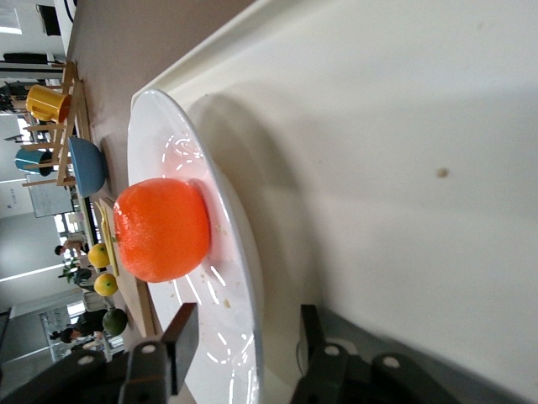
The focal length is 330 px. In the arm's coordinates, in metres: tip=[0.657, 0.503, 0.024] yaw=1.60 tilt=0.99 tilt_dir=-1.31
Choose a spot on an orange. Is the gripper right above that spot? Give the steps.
Orange: pixel (162, 228)
Spot straight below the gripper: (279, 308)
Offset right in the picture: about -0.063 m
Offset up in the picture: about 0.035 m
Picture right, in the arm's axes = (cos(yaw), sin(yaw)) = (cos(1.60), sin(1.60)) = (-0.029, 1.000)
Picture up, in the arm's axes = (-sin(yaw), cos(yaw)) = (-1.000, -0.029)
Move = offset right * picture right + offset up * picture up = -0.063 * (-0.029, 1.000) + 0.035 * (-1.000, -0.029) = (-0.033, -0.064) m
Goal = tip + move = (0.657, 0.503) + (-0.033, -0.064) = (0.624, 0.439) m
Length of the move = sqrt((-0.033)^2 + (-0.064)^2) = 0.072 m
Lined up (within 0.02 m)? 0.072 >= 0.02, so no
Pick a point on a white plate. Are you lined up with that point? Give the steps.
White plate: pixel (167, 151)
Spot straight below the gripper: (279, 308)
Offset right in the picture: about -0.114 m
Offset up in the picture: about 0.071 m
Picture right, in the arm's axes = (cos(yaw), sin(yaw)) = (cos(1.60), sin(1.60)) = (-0.029, 1.000)
Picture up, in the arm's axes = (-sin(yaw), cos(yaw)) = (-1.000, -0.029)
Move = offset right * picture right + offset up * picture up = -0.114 * (-0.029, 1.000) + 0.071 * (-1.000, -0.029) = (-0.068, -0.116) m
Goal = tip + move = (0.657, 0.503) + (-0.068, -0.116) = (0.589, 0.387) m
Length of the move = sqrt((-0.068)^2 + (-0.116)^2) = 0.134 m
Lined up (within 0.02 m)? 0.134 >= 0.02, so no
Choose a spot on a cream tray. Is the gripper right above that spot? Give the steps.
Cream tray: pixel (378, 127)
Spot straight below the gripper: (279, 308)
Offset right in the picture: about 0.055 m
Offset up in the picture: about 0.098 m
Picture right, in the arm's axes = (cos(yaw), sin(yaw)) = (cos(1.60), sin(1.60)) = (-0.029, 1.000)
Picture up, in the arm's axes = (-sin(yaw), cos(yaw)) = (-1.000, -0.029)
Move = offset right * picture right + offset up * picture up = 0.055 * (-0.029, 1.000) + 0.098 * (-1.000, -0.029) = (-0.100, 0.052) m
Goal = tip + move = (0.657, 0.503) + (-0.100, 0.052) = (0.557, 0.555) m
Length of the move = sqrt((-0.100)^2 + 0.052^2) = 0.113 m
Lined up (within 0.02 m)? 0.113 >= 0.02, so no
